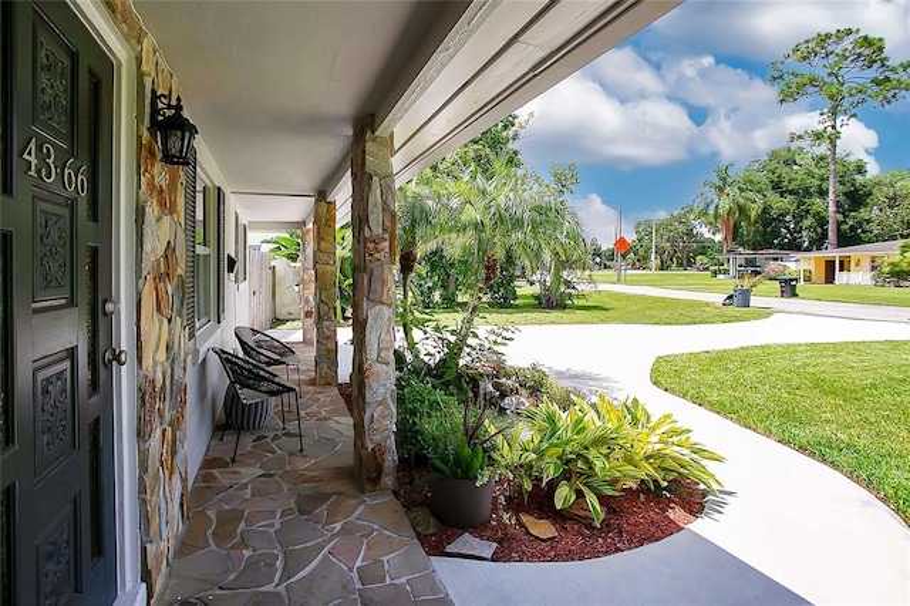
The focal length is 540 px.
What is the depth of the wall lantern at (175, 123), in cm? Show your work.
Opposite edges: (178, 95), (175, 165)
Actual size ≈ 29.3 cm
Apparent size = √((178 - 175)² + (165 - 95)²) = 70 px
Depth = focal length · actual size / apparent size = 540 · 29.3 / 70 = 226.0 cm
